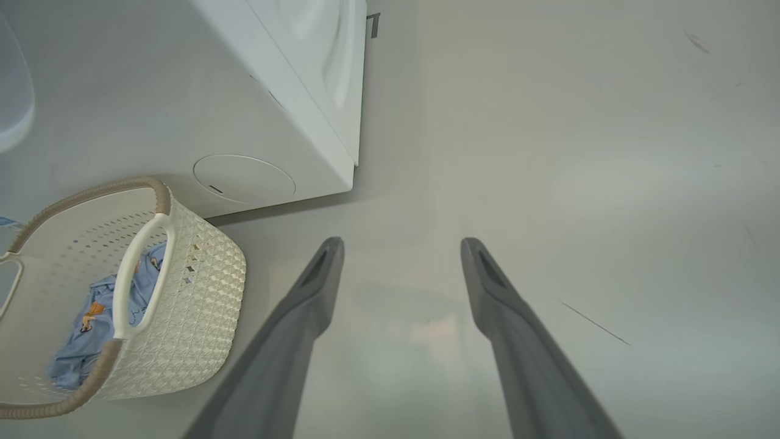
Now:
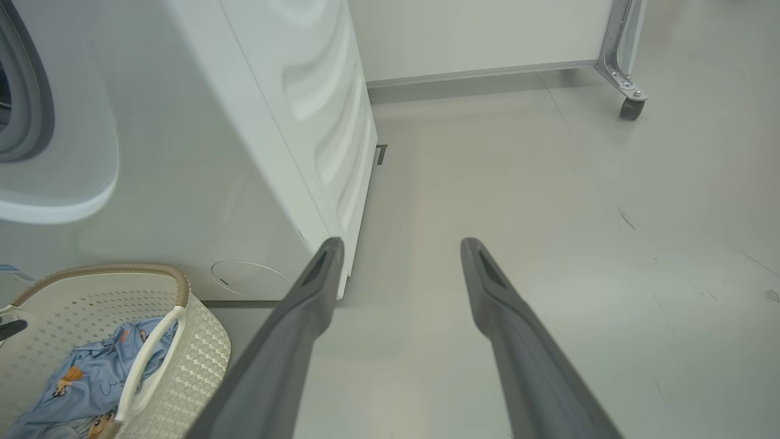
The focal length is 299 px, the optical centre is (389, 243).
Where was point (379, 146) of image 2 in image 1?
[370, 16]
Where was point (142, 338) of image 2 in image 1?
[154, 264]
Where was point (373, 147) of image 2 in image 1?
[363, 15]
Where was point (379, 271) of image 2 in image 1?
[391, 157]
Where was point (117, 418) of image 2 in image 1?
[115, 336]
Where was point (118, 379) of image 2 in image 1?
[139, 307]
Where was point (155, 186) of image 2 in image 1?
[75, 58]
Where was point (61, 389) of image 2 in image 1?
[86, 324]
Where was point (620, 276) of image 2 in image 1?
[696, 110]
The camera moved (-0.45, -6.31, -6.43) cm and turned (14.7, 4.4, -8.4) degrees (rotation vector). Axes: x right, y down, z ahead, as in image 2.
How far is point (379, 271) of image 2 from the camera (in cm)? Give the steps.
Same point in image 1: (391, 157)
Lens distortion: small
Without the rotation = (391, 157) rotated by (-14.7, -4.4, 8.4) degrees = (375, 235)
Shift in y = 235 - 271 = -36 px
Pixels from centre = 235 - 243 = -8 px
Depth = (focal length · move down - pixels from centre · move ahead) / shift = (299 · (-6.31) - (-8) · (-6.43)) / (-36) = (-1886.69 - 51.44) / (-36) = -1938.13 / (-36) = 53.8 cm
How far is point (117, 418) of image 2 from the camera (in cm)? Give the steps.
Same point in image 1: (115, 336)
Lens distortion: too large to triangulate
Depth by eye ≈ 25.9 cm
